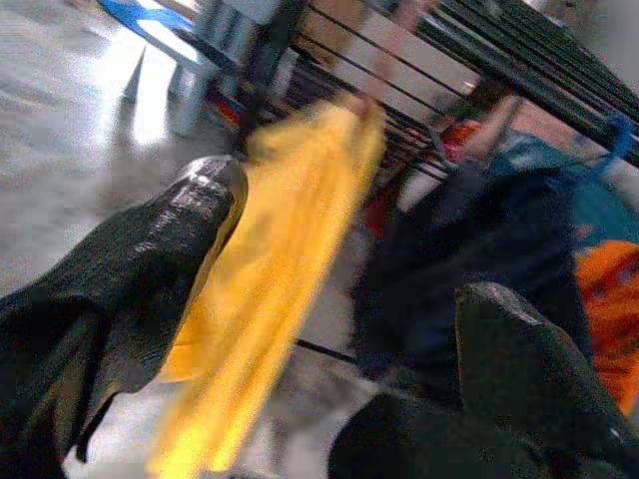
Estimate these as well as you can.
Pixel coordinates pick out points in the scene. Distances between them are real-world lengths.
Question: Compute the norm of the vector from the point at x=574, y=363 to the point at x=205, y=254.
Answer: 7 cm.

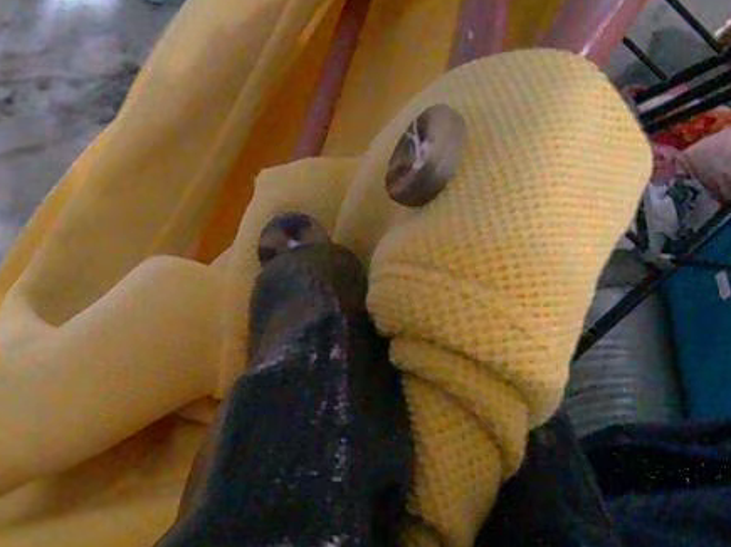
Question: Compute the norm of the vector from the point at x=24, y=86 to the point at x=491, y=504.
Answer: 114 cm.

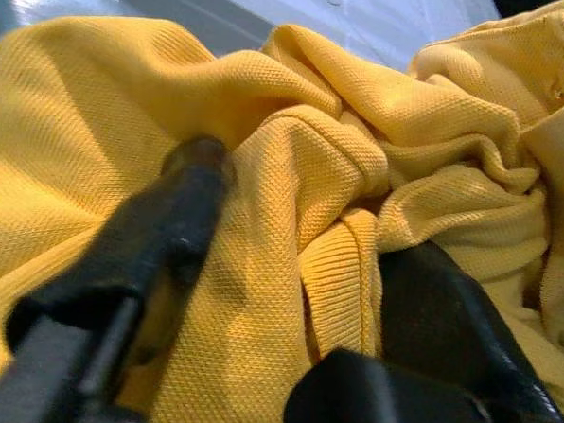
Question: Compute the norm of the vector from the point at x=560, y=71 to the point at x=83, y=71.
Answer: 11 cm.

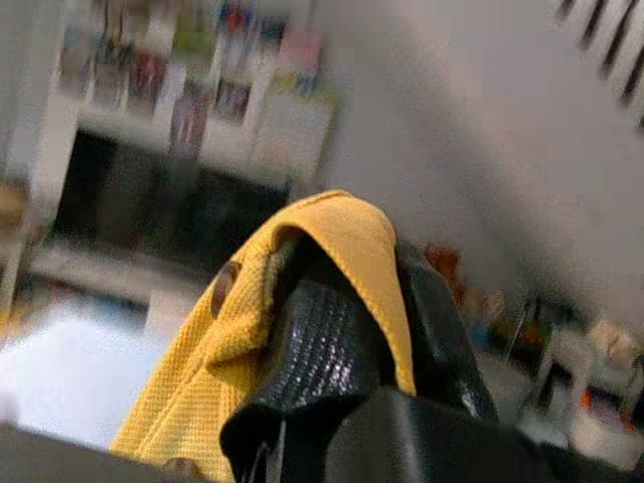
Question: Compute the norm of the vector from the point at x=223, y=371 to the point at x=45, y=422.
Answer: 53 cm.

